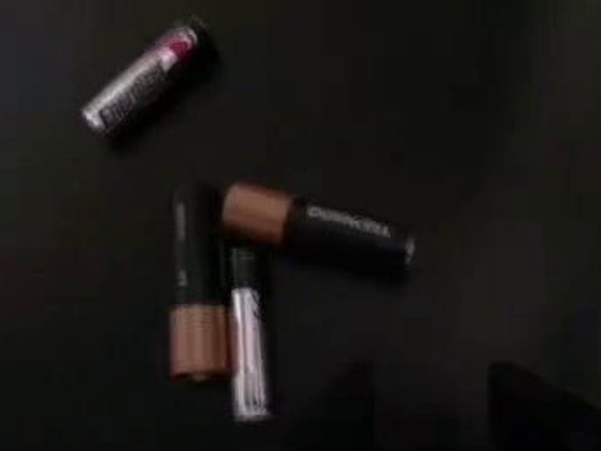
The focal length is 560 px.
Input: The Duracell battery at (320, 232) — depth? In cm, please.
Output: About 14.2 centimetres
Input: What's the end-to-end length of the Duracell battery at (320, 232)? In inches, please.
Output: About 2.0 inches
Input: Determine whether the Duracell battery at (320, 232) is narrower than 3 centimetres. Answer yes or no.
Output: Yes
